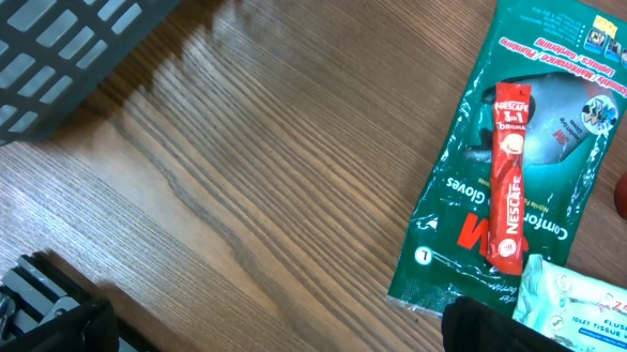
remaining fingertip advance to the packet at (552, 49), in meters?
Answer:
about 0.240 m
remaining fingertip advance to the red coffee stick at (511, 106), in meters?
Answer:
about 0.214 m
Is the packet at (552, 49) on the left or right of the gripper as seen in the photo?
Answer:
right
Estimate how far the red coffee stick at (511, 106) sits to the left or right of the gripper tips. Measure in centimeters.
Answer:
18.5 cm right
